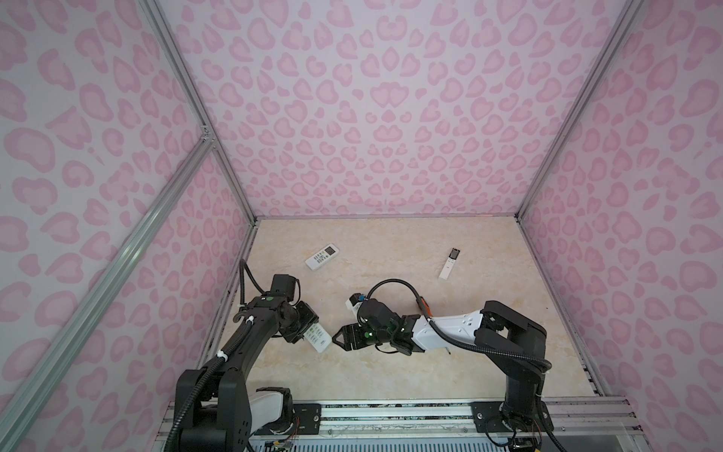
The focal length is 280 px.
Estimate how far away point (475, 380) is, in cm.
81.5
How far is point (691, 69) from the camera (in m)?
0.614
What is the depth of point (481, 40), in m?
0.782
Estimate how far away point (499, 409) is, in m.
0.748
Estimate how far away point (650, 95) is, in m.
0.705
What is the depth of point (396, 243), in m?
1.139
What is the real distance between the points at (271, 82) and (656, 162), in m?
1.056
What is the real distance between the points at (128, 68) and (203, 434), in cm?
79.4
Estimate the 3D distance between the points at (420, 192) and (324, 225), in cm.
42.9
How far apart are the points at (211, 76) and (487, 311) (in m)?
0.971
